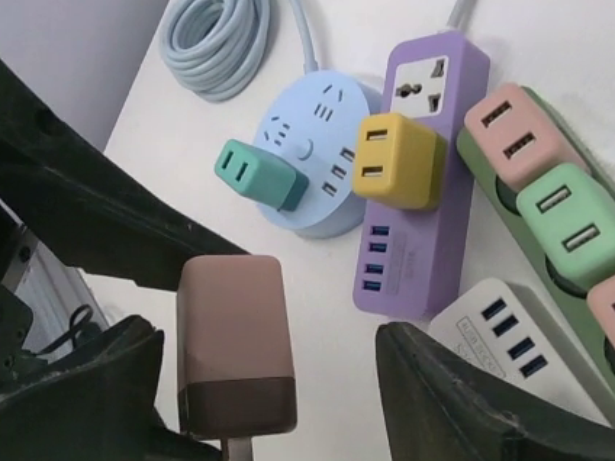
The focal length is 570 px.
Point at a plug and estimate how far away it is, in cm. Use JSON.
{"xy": [401, 152], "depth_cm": 26.6}
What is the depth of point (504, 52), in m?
0.32
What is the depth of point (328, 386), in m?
0.36
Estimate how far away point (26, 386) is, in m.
0.09
